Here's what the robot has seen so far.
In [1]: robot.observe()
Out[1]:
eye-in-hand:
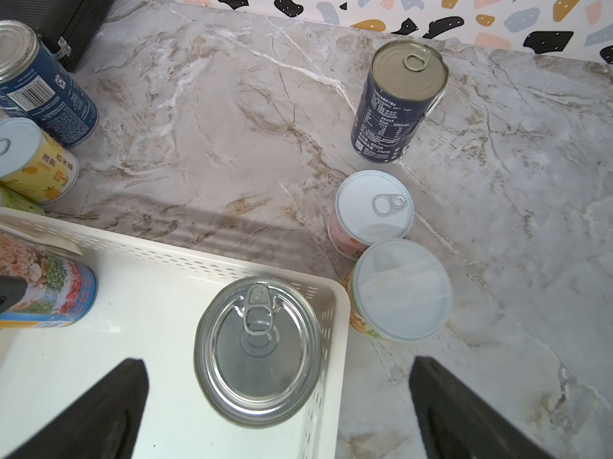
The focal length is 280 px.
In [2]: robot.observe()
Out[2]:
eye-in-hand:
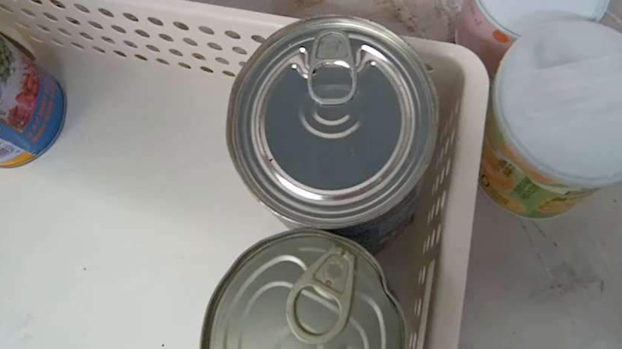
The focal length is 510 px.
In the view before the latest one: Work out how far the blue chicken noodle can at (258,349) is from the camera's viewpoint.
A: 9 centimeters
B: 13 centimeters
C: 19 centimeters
C

